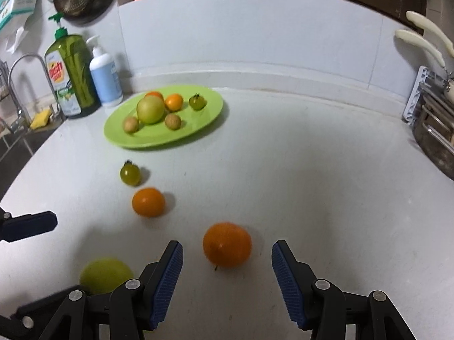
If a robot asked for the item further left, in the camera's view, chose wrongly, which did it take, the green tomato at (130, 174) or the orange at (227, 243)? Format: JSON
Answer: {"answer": "the orange"}
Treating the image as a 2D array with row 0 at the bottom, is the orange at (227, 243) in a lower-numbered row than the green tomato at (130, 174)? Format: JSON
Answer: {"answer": "yes"}
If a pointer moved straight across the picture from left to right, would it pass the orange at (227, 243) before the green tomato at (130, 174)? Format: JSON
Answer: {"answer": "no"}
